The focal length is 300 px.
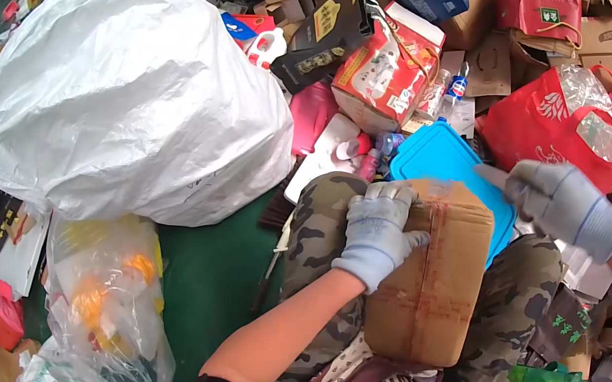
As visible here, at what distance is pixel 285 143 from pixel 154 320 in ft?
2.026

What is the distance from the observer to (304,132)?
3.131ft

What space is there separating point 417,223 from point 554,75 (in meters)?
0.712

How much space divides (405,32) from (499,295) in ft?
2.513

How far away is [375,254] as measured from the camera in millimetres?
339

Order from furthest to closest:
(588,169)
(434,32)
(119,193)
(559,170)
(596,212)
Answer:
(434,32) → (588,169) → (119,193) → (559,170) → (596,212)

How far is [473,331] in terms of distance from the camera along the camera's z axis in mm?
410

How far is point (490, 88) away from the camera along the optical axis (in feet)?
2.779

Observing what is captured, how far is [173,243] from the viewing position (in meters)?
0.890

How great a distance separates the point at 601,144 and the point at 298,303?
2.483ft

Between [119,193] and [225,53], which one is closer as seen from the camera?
[119,193]

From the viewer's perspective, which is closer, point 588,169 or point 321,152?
point 588,169

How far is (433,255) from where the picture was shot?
1.300 ft

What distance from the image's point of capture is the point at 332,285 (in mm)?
339

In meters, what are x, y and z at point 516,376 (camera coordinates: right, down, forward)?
(0.464, 0.464, 0.489)

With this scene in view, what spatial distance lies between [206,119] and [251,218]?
462mm

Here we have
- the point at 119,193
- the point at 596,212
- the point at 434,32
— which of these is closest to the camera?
the point at 596,212

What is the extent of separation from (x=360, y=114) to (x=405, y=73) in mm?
178

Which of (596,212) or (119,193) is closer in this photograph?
(596,212)

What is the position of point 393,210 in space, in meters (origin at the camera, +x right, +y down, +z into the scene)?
(0.104, 0.024, 0.353)

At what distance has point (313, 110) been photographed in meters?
0.987

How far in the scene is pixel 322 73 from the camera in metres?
0.859

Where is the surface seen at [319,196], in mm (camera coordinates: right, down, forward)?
(19, 8, 438)
